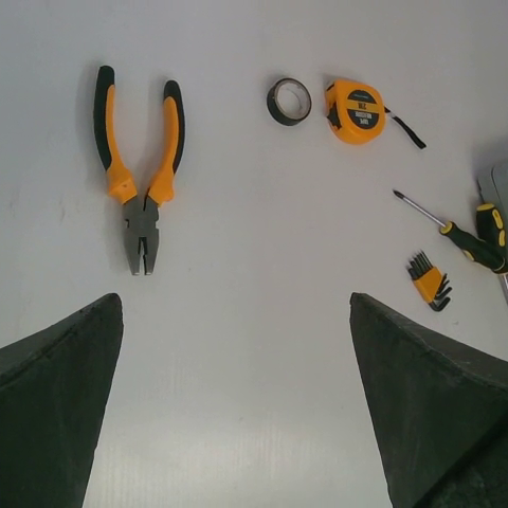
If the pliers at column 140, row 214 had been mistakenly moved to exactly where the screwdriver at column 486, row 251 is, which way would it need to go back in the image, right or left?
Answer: left
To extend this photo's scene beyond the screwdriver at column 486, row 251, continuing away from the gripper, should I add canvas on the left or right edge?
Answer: right
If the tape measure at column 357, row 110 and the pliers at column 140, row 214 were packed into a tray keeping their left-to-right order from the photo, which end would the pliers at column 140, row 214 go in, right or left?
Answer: left
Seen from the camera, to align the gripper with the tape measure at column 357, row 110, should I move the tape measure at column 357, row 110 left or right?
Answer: left
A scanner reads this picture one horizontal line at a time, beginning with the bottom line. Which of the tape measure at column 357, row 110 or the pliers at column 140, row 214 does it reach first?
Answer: the pliers
